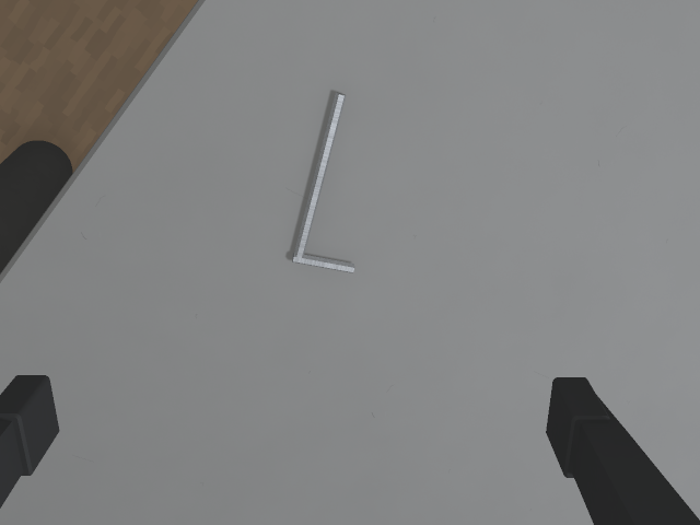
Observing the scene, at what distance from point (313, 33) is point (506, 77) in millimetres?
93

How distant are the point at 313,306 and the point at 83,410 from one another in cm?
12.6

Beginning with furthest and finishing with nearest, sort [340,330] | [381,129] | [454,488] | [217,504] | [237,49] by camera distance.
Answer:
1. [454,488]
2. [217,504]
3. [340,330]
4. [381,129]
5. [237,49]

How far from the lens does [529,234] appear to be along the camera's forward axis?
0.359 meters

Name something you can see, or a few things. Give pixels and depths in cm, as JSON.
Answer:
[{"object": "hex key", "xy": [316, 194], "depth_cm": 32.5}]

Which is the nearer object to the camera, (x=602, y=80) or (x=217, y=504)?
(x=602, y=80)

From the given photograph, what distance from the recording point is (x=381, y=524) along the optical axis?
1.360 feet

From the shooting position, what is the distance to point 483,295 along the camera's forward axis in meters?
0.368

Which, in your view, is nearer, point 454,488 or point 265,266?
point 265,266

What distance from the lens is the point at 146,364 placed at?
0.346 meters

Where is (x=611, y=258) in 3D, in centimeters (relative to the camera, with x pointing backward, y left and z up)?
(-37.4, -14.0, 0.2)

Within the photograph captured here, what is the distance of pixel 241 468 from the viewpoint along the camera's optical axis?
14.99 inches

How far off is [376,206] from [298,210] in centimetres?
3.8

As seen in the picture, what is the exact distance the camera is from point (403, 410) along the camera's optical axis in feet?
1.267

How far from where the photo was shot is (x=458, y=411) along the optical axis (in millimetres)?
394

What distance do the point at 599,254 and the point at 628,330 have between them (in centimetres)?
5.4

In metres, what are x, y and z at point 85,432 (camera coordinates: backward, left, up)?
(-0.354, 0.134, -0.086)

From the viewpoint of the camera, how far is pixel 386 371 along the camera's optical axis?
374 millimetres
